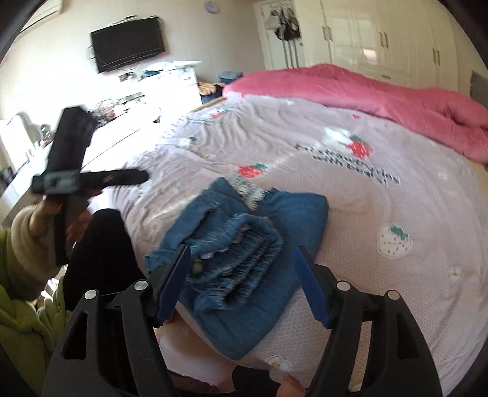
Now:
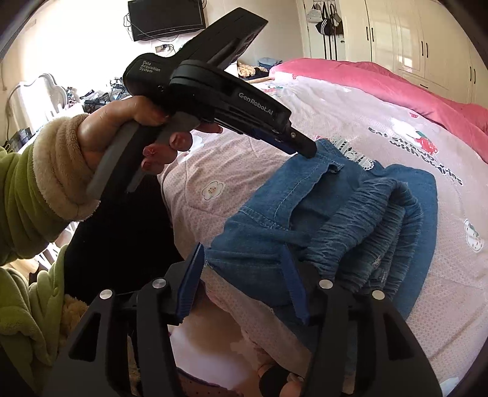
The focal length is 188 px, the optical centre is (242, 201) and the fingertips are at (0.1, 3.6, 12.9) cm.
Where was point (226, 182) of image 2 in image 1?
[162, 220]
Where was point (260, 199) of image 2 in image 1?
[170, 238]
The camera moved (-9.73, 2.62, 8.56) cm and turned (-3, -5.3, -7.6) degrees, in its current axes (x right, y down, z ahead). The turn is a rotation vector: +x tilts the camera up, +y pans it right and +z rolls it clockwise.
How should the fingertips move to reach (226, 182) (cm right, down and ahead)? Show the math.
In image 1: (162, 220)
Lens distortion: too large to triangulate
Depth ≈ 25.2 cm
Right of the camera = (x − centre x) × depth / focal length = (226 − 242) × 25.2 / 188 = -2.1 cm
Down from the camera = (y − centre y) × depth / focal length = (182 − 201) × 25.2 / 188 = -2.5 cm
From the fingertips = (right, down, depth) − fingertips = (-2.1, -2.5, 25.2) − (0.1, 3.6, 12.9) = (-2.2, -6.1, 12.3) cm
Is that point where the fingertips would close? no
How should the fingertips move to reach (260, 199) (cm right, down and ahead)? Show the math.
In image 1: (170, 238)
Lens distortion: too large to triangulate
Depth ≈ 16.5 cm
Right of the camera = (x − centre x) × depth / focal length = (260 − 242) × 16.5 / 188 = 1.6 cm
Down from the camera = (y − centre y) × depth / focal length = (199 − 201) × 16.5 / 188 = -0.2 cm
From the fingertips = (right, down, depth) − fingertips = (1.6, -0.2, 16.5) − (0.1, 3.6, 12.9) = (1.5, -3.8, 3.6) cm
Is that point where the fingertips would close? no
